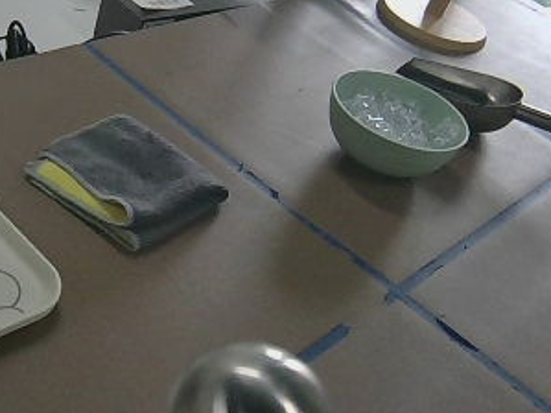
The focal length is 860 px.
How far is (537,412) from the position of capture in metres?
0.644

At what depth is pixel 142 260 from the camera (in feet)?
2.051

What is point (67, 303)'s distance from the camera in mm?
568

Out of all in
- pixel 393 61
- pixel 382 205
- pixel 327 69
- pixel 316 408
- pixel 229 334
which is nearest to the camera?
pixel 316 408

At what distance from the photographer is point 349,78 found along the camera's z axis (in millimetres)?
853

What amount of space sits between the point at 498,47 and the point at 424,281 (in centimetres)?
56.2

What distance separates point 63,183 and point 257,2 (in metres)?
0.488

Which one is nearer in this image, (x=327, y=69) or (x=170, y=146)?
(x=170, y=146)

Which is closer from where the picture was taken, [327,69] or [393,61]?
[327,69]

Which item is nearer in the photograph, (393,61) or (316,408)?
(316,408)

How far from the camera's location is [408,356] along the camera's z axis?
25.33 inches

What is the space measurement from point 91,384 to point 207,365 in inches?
16.45

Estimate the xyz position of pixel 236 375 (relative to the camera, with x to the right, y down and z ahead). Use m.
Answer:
(-0.006, 0.025, 0.125)

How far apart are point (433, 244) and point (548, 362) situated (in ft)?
0.450

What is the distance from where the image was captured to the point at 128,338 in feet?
1.848

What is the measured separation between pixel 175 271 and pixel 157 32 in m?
0.371

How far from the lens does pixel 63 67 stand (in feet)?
2.623

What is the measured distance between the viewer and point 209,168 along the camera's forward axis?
2.450ft

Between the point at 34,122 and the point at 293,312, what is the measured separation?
276 mm

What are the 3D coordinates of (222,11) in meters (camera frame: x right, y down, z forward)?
(-0.063, -0.228, 1.005)

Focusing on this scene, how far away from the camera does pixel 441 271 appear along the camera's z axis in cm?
73.9

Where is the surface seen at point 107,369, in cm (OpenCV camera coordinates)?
(-10.6, 10.4, 53.7)

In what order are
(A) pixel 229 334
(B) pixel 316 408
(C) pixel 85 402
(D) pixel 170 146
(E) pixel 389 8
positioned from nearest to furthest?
(B) pixel 316 408 < (C) pixel 85 402 < (A) pixel 229 334 < (D) pixel 170 146 < (E) pixel 389 8
